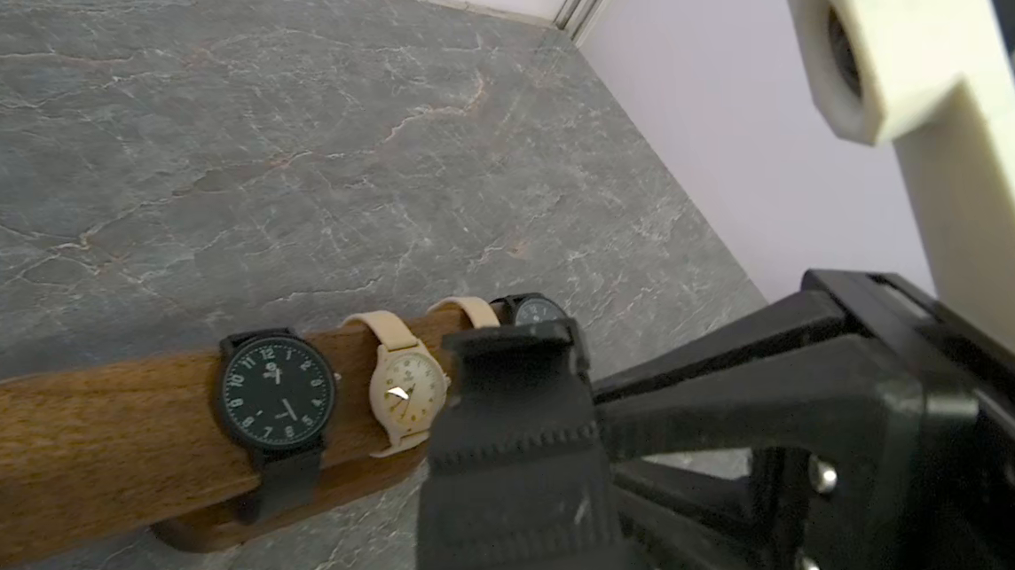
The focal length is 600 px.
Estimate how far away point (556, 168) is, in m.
0.579
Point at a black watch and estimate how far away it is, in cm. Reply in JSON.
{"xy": [278, 392], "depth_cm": 21.3}
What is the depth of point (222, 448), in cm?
20.0
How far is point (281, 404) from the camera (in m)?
0.211
